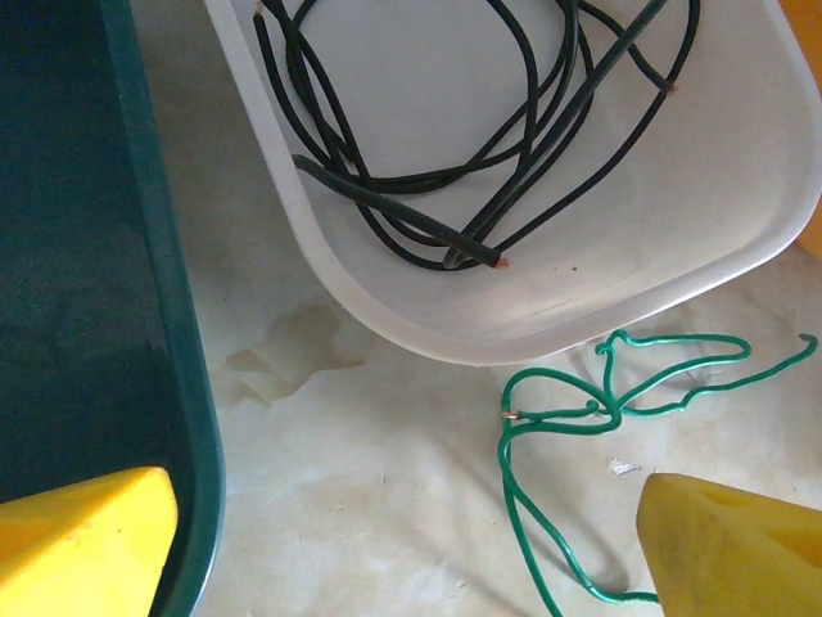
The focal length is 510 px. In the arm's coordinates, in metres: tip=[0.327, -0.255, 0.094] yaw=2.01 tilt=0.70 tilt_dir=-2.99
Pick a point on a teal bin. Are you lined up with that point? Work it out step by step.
Teal bin: at (104, 382)
Spot straight below the gripper: (351, 463)
Error right in the image ≈ -0.079 m
Error up in the image ≈ 0.025 m
Image right, in the arm's axes = (cos(yaw), sin(yaw)) = (cos(2.01), sin(2.01)) = (-0.425, 0.905)
Image up, in the arm's axes = (-sin(yaw), cos(yaw)) = (-0.905, -0.425)
Move = error right · image right + error up · image up = -0.079 · (-0.425, 0.905) + 0.025 · (-0.905, -0.425) = (0.011, -0.082) m
New position = tip + move = (0.327, -0.255) + (0.011, -0.082) = (0.338, -0.337) m
Length of the move = √(0.011² + (-0.082)²) = 0.083 m
Lined up (within 0.02 m)? 0.083 ≥ 0.02, so no
